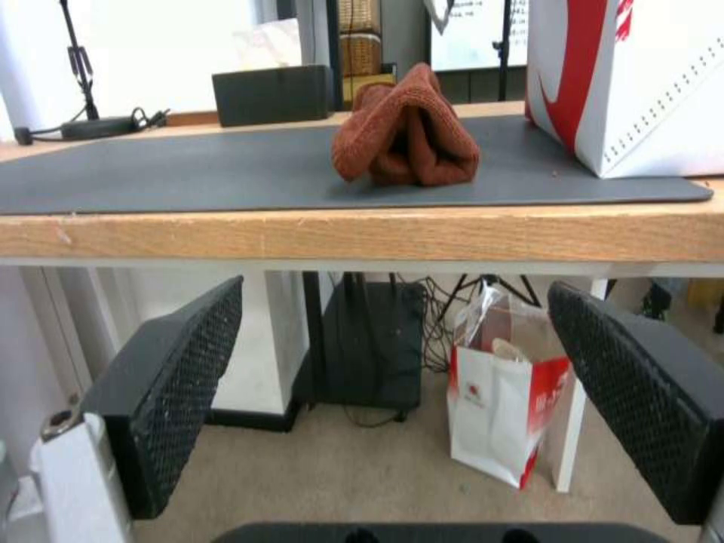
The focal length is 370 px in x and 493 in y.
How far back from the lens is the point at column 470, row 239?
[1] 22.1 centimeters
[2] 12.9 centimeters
1
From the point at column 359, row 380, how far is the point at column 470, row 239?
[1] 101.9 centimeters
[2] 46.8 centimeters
1
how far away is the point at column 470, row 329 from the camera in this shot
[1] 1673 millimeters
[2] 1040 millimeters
2
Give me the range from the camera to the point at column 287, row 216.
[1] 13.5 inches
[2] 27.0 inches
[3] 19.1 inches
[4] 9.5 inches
4
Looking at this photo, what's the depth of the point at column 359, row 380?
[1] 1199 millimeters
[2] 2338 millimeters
1
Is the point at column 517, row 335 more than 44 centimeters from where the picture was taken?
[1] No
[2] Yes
2
